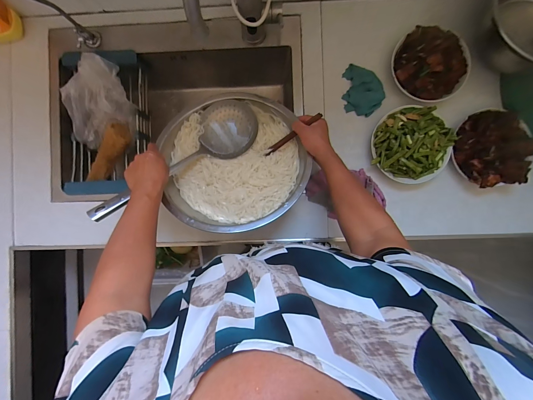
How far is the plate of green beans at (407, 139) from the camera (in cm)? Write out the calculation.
Endpoints: (370, 144), (453, 144)
Actual size: about 19.3 cm
Apparent size = 453 - 370 = 83 px
Focal length: about 250 px
Distance = focal length * actual size / apparent size = 250 * 19.3 / 83 = 58.1 cm
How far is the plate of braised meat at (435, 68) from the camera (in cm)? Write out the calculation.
Endpoints: (390, 63), (471, 63)
Actual size: about 18.4 cm
Apparent size = 471 - 390 = 81 px
Distance = focal length * actual size / apparent size = 250 * 18.4 / 81 = 56.8 cm
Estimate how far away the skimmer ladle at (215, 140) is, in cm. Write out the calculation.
Endpoints: (86, 213), (258, 127)
Actual size: about 42.5 cm
Apparent size = sqrt((258 - 86)^2 + (213 - 127)^2) = 192 px
Distance = focal length * actual size / apparent size = 250 * 42.5 / 192 = 55.3 cm
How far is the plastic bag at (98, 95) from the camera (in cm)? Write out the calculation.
Endpoints: (102, 57), (132, 145)
Actual size: about 23.6 cm
Apparent size = sqrt((132 - 102)^2 + (145 - 57)^2) = 93 px
Distance = focal length * actual size / apparent size = 250 * 23.6 / 93 = 63.4 cm
